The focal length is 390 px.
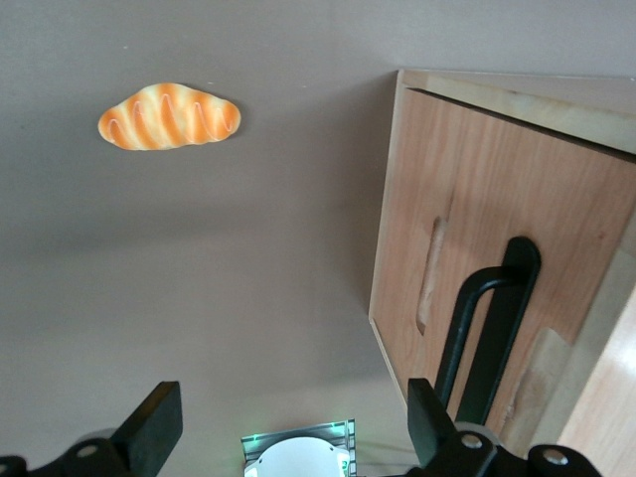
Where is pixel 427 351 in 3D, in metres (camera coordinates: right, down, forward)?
(0.101, 0.101, 0.362)

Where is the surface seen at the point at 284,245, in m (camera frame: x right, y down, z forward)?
(-0.046, 0.002, 0.492)

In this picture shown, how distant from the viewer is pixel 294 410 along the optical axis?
0.64 m

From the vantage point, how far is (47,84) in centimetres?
37.5

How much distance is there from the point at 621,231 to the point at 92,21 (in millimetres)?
441

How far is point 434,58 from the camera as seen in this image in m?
0.42

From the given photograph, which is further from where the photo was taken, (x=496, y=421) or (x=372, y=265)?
(x=372, y=265)

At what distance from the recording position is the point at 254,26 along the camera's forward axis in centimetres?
37.8

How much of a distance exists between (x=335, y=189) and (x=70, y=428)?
1.786 ft

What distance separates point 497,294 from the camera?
0.25 m

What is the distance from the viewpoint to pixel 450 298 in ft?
1.04

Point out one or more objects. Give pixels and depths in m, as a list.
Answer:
- top drawer [496,249]: 0.256 m

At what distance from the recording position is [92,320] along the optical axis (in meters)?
0.50

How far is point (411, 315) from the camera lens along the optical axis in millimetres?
402

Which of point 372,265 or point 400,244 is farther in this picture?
point 372,265

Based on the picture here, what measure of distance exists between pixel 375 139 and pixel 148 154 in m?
0.25

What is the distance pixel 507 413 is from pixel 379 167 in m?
0.30

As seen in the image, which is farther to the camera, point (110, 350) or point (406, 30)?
point (110, 350)
